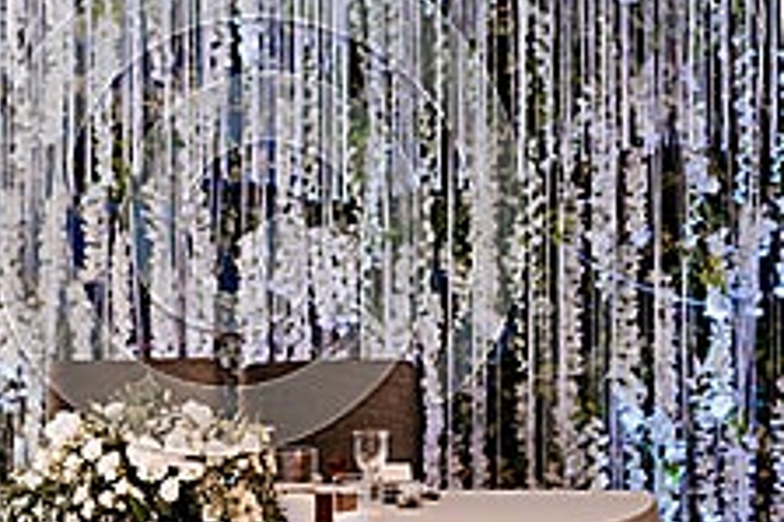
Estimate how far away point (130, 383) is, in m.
5.793
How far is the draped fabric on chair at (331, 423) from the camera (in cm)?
581.6
